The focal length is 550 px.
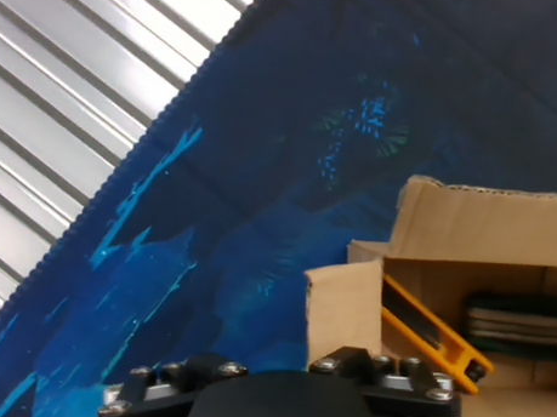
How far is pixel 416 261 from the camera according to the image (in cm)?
42.5

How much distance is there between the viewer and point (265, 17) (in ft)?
1.453

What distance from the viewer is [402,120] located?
0.439 meters

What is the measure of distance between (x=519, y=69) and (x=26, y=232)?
0.413 meters

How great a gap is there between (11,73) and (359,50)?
0.278m

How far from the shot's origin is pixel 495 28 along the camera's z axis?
0.443 m

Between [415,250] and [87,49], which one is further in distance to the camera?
[87,49]

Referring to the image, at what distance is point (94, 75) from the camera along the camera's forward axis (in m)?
0.441

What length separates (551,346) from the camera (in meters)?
0.405

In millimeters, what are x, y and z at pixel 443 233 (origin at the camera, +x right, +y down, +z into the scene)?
(83, 12, 274)

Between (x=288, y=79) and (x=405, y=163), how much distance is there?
0.379 ft

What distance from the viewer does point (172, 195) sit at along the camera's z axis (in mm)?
436

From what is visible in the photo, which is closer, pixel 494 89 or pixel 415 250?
pixel 415 250

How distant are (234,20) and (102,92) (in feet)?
0.395

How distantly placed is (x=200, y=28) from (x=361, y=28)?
0.128 meters

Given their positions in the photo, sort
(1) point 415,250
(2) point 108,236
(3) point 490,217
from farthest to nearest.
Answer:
(2) point 108,236 → (1) point 415,250 → (3) point 490,217

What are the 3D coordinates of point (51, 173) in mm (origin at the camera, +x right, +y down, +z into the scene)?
(-179, -27, 437)

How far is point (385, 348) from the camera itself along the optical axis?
422 mm

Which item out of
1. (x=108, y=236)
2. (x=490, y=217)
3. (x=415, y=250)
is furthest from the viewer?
(x=108, y=236)

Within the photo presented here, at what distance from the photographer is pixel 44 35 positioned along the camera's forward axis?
0.443 metres

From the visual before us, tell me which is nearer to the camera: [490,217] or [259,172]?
[490,217]

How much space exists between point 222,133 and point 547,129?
0.260 m

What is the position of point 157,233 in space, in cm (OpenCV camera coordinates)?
(-9.6, 2.0, 43.4)
